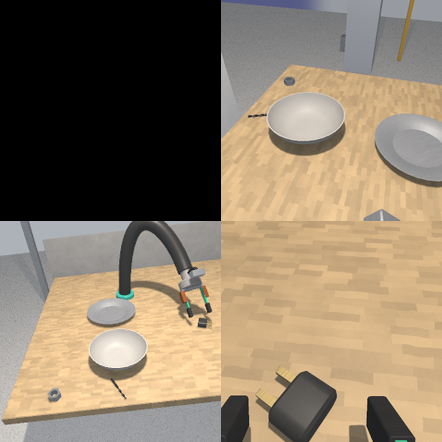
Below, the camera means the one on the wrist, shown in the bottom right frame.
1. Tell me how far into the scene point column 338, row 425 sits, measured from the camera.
16.9cm
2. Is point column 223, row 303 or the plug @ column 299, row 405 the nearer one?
the plug @ column 299, row 405
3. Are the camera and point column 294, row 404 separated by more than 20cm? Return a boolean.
false
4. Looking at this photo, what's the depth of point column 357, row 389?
18.6cm
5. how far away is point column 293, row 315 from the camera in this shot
22.8cm
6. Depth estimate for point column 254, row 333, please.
21.4cm
